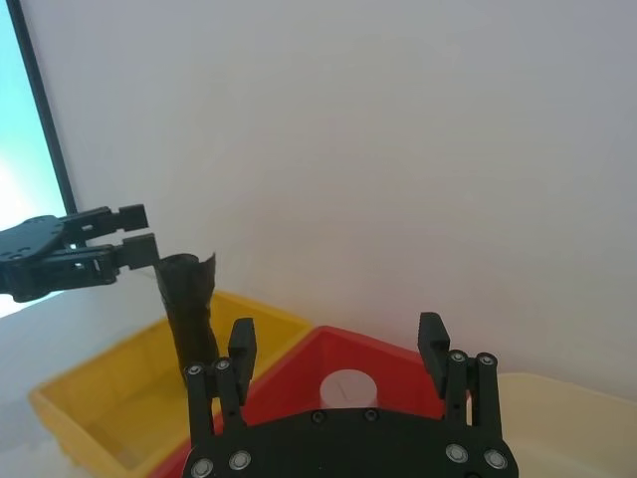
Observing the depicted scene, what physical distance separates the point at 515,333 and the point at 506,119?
21.3cm

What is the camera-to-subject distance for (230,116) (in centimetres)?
52.8

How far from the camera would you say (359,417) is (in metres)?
0.11

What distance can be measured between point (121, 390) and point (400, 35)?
0.49m

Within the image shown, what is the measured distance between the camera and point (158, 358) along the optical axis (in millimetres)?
491

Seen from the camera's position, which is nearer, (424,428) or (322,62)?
(424,428)

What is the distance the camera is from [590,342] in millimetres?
355

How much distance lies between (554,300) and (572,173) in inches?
4.75

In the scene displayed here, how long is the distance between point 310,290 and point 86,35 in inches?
23.09

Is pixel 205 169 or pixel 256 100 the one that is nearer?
pixel 256 100

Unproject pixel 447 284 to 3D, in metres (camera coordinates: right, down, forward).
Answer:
(0.139, 0.050, 0.428)

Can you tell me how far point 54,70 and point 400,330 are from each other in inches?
32.64

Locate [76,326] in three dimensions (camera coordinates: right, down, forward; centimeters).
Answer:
(-37.3, 13.3, 59.2)

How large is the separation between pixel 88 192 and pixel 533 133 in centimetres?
90.7

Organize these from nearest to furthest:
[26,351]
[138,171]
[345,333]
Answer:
[345,333], [26,351], [138,171]

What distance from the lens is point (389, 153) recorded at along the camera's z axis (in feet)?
1.35

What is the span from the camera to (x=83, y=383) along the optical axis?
41.9 cm

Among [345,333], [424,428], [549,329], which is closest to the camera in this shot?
[424,428]

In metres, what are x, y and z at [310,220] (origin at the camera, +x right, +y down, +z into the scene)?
(-0.014, -0.025, 0.524)

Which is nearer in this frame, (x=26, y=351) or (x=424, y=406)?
(x=424, y=406)

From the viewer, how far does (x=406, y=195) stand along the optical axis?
418 mm

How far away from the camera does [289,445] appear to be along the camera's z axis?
0.333 ft

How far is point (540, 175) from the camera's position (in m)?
0.33
